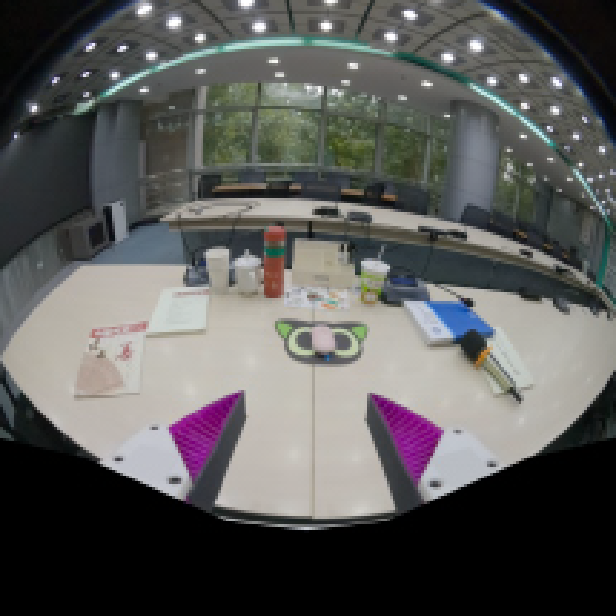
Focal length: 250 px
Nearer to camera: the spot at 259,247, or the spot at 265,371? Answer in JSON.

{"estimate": "spot at 265,371"}

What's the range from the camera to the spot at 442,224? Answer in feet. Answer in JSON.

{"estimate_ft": 7.2}

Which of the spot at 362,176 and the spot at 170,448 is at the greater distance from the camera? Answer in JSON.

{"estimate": "spot at 362,176"}

